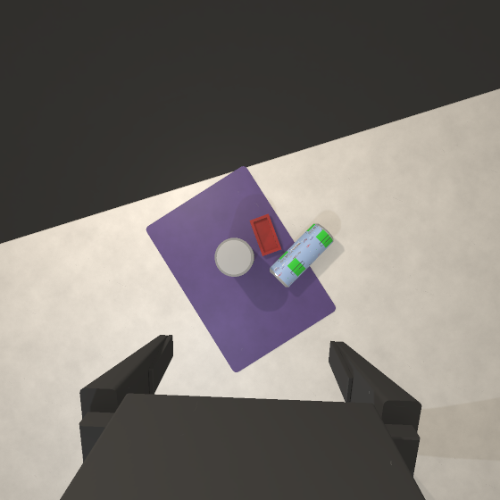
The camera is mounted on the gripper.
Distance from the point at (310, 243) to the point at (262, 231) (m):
0.10 m
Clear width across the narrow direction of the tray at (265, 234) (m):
0.03 m
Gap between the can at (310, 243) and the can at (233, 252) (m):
0.03 m
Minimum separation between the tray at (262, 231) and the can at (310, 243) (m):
0.01 m
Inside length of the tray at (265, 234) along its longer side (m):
0.07 m
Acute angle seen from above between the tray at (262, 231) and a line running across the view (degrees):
70°
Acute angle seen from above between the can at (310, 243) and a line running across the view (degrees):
45°
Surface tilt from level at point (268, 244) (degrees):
1°
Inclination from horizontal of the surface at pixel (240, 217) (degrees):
0°
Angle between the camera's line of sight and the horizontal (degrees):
88°
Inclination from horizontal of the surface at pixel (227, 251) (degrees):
0°
